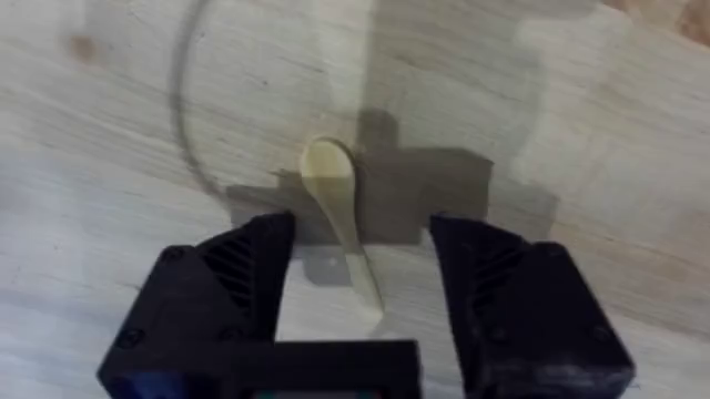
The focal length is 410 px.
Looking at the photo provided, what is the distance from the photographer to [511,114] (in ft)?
0.583

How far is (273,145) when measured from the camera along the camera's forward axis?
18.6 centimetres

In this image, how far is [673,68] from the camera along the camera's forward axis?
0.167 metres

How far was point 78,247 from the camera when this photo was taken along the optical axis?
0.216 m

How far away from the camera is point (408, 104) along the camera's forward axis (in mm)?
176

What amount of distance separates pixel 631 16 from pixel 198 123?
0.605 feet

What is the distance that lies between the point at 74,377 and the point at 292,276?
17.3 cm

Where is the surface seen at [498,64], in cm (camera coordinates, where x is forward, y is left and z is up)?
(16.8, -5.7, 5.3)

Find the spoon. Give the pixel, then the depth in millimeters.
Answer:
(342,226), 200 millimeters

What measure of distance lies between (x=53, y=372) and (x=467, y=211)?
0.925ft

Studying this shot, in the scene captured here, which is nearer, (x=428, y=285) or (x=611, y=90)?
(x=611, y=90)

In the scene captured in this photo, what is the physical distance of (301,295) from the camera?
0.229 metres

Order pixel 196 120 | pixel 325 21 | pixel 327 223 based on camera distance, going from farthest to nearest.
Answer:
pixel 327 223 > pixel 196 120 > pixel 325 21

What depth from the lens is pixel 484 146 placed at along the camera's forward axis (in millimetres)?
185

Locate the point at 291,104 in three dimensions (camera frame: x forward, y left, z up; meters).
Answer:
(0.177, 0.030, 0.039)

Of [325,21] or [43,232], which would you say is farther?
[43,232]

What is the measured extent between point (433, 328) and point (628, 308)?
111mm

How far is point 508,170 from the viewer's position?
190 millimetres
